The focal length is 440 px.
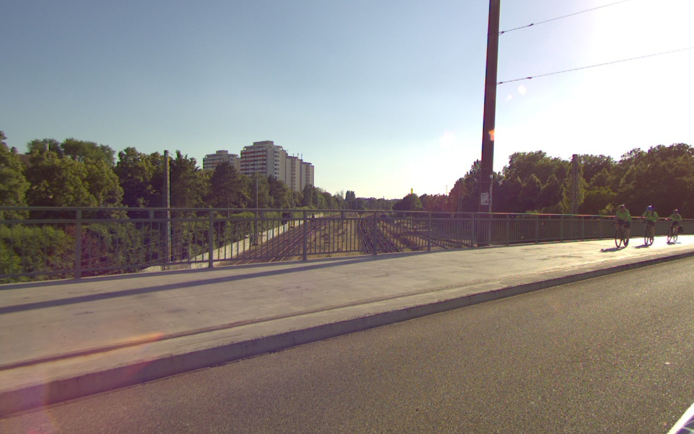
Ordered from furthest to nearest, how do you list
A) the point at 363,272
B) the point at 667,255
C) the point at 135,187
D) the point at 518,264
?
the point at 135,187, the point at 667,255, the point at 518,264, the point at 363,272

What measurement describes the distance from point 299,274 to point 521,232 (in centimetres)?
1215

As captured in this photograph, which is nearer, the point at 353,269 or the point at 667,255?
the point at 353,269

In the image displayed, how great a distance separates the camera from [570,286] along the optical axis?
350 inches

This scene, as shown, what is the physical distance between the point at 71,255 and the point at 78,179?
2012 centimetres

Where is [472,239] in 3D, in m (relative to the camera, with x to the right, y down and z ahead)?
(4.34, 0.74, 15.48)

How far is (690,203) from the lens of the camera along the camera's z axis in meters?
60.0

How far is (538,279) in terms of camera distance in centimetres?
882

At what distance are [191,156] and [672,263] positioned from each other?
55.8 metres

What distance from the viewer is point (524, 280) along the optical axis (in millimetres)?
8525

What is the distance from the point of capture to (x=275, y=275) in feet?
26.5

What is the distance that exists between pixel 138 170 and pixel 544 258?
71.0 metres

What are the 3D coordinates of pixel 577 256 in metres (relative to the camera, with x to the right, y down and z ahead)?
(6.54, 1.08, 12.76)

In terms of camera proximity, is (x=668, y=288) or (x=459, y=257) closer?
(x=668, y=288)

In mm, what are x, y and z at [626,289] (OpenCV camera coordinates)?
(5384, 1338, 8673)

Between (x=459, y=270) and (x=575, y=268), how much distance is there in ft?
10.2

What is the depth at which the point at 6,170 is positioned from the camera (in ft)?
139

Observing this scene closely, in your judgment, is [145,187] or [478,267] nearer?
[478,267]

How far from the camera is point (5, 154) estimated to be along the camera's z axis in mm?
43681

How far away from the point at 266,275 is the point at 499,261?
6.13m

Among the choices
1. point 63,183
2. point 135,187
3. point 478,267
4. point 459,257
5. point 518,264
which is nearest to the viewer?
point 478,267

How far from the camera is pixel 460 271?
9145mm

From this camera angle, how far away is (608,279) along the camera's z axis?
997 centimetres
